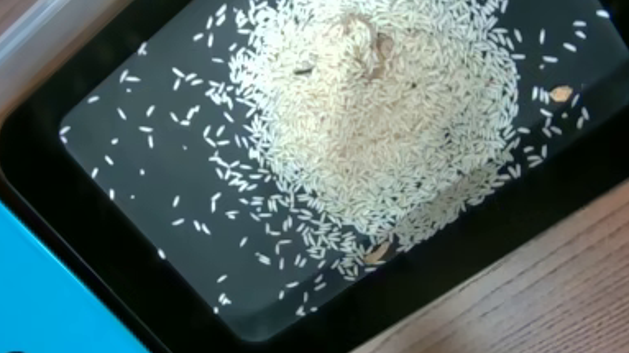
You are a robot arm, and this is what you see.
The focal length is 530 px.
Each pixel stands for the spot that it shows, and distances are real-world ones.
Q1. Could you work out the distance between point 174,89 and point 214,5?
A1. around 0.045 m

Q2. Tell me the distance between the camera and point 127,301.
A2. around 0.259 m

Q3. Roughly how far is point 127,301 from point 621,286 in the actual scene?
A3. around 0.260 m

